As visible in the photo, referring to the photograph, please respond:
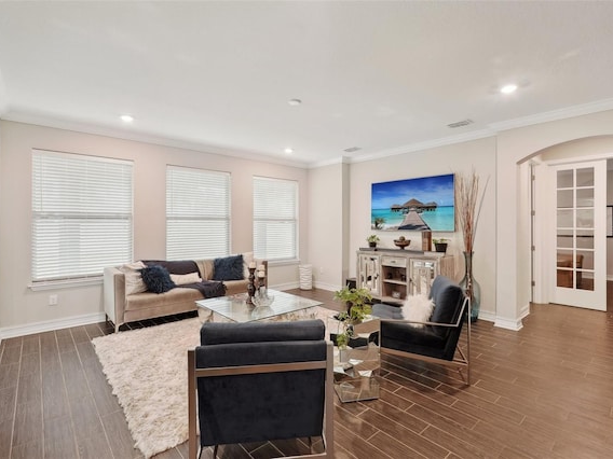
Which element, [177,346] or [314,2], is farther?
[177,346]

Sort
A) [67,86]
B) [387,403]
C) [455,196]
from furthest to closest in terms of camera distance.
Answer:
[455,196], [67,86], [387,403]

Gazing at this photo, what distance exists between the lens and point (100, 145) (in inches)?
180

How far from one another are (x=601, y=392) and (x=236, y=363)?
10.1 ft

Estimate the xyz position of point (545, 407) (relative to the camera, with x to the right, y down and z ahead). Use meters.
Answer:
(1.82, 1.36, 2.44)

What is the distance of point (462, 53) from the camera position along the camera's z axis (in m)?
2.60

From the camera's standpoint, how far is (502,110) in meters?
3.86

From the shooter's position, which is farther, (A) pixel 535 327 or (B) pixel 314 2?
(A) pixel 535 327

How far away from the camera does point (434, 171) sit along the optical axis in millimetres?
5332

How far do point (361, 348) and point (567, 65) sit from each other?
3.05 meters

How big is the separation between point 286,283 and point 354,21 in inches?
210

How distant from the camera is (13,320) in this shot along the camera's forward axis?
12.9 ft

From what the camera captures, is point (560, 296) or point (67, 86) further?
point (560, 296)

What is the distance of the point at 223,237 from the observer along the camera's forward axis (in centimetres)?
593

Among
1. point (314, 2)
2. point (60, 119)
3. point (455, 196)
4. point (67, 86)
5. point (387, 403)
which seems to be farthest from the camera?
point (455, 196)

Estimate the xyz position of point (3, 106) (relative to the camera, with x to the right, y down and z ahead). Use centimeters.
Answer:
(-349, -142, 361)

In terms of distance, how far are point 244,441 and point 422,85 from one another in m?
3.37

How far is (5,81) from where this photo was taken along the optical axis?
310 centimetres

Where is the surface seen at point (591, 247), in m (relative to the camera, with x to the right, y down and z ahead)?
(4.56, 0.28, 5.10)

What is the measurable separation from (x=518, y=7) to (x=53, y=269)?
5635mm

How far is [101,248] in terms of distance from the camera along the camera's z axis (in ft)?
15.2

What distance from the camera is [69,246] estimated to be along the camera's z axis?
4.38m

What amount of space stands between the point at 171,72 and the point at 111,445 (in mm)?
2990
